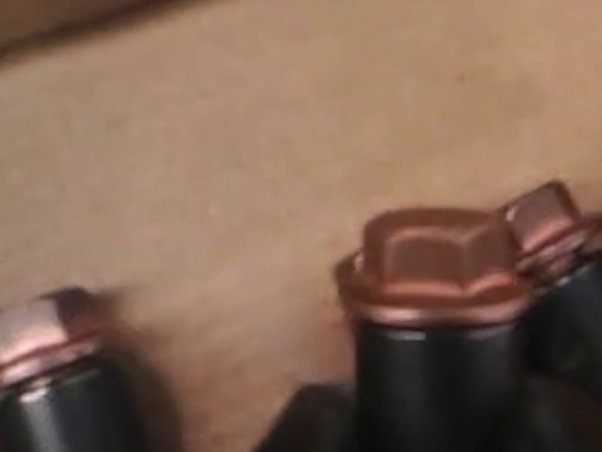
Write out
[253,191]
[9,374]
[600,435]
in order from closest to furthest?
1. [600,435]
2. [9,374]
3. [253,191]

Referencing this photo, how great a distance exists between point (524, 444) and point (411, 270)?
20mm

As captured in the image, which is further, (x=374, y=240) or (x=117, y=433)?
(x=117, y=433)

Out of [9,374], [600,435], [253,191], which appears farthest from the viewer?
[253,191]

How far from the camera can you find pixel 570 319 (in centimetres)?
14.3

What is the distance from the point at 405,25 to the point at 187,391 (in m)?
0.062

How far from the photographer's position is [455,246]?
0.106m

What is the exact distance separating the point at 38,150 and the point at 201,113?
23 mm

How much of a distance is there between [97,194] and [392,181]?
4.1 centimetres

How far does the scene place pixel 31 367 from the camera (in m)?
0.137

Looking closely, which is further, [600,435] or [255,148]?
[255,148]

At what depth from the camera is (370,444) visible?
0.108m

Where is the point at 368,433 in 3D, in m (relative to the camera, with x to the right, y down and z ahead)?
(0.007, 0.020, 0.109)

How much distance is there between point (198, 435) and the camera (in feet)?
0.502

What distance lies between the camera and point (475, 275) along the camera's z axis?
105 mm

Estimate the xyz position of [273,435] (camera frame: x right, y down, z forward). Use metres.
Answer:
(-0.002, 0.019, 0.103)

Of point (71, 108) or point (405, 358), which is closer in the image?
point (405, 358)

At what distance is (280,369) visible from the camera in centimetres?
15.5

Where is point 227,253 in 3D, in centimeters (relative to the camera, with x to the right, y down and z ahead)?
(-1.0, 0.4, 15.6)

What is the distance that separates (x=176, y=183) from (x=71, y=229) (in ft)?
0.050

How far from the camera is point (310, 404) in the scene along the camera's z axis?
10.8 centimetres

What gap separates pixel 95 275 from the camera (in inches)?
6.06
